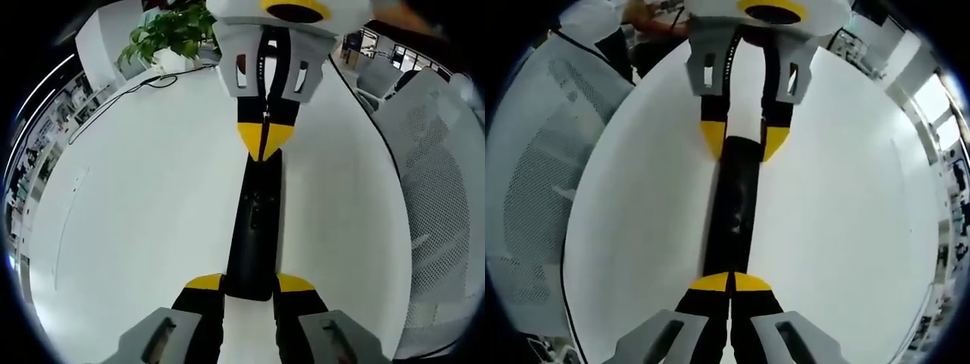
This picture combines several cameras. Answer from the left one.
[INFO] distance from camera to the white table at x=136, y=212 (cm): 15.9
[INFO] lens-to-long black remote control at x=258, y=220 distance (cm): 13.3
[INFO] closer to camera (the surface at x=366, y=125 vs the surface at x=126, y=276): surface at x=126, y=276
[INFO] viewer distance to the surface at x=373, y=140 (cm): 20.5
